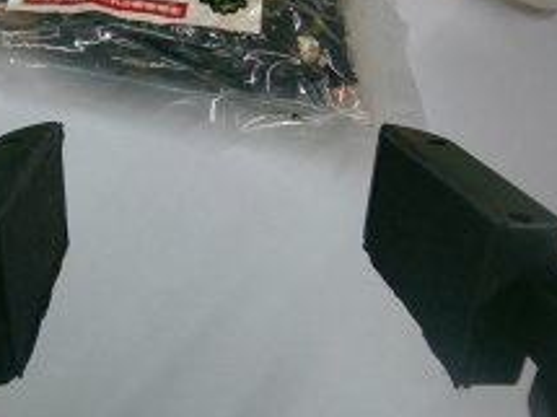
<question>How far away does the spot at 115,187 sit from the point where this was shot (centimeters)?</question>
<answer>22.0 centimeters</answer>
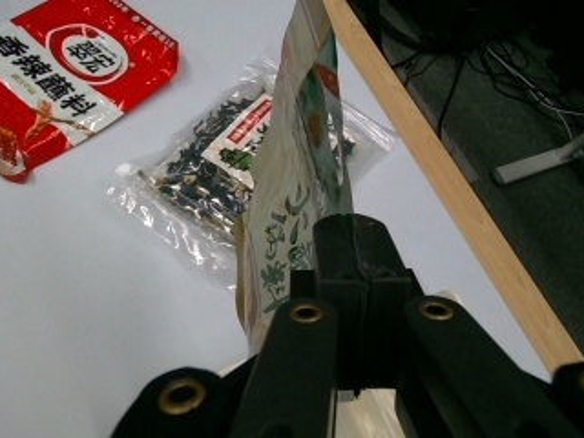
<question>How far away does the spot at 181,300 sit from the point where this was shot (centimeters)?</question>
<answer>35.0 centimeters</answer>
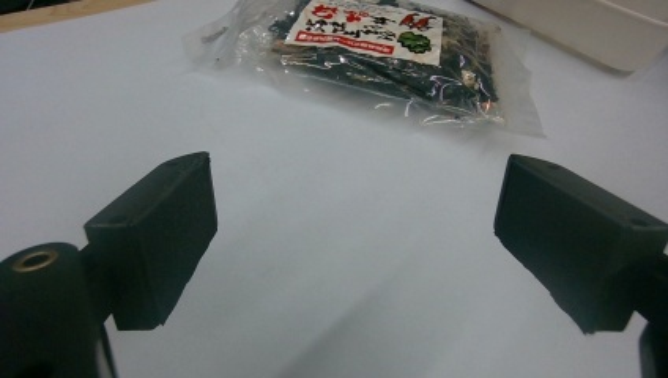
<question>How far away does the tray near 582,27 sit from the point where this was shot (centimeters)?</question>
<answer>32.9 centimeters</answer>
